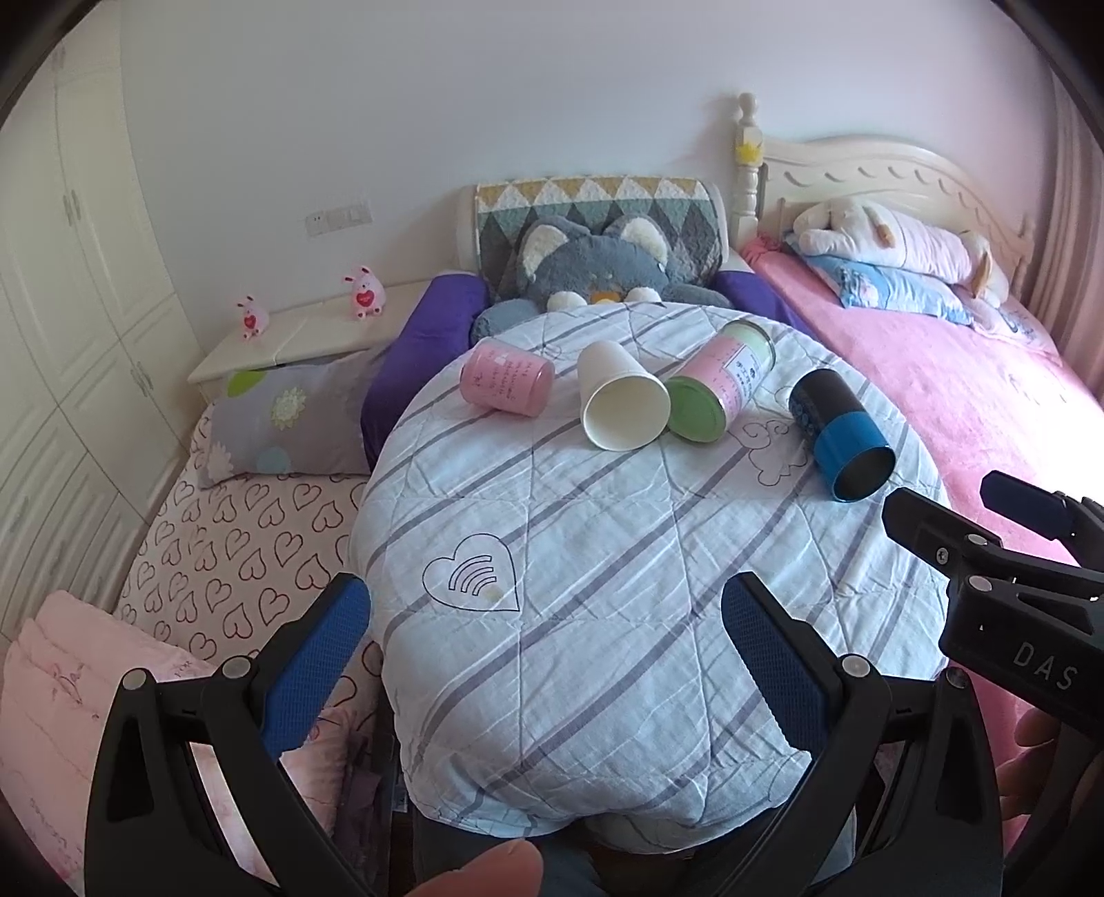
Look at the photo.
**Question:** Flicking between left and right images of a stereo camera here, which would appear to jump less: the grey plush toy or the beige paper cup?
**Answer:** the grey plush toy

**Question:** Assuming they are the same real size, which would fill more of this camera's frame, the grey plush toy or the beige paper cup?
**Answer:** the beige paper cup

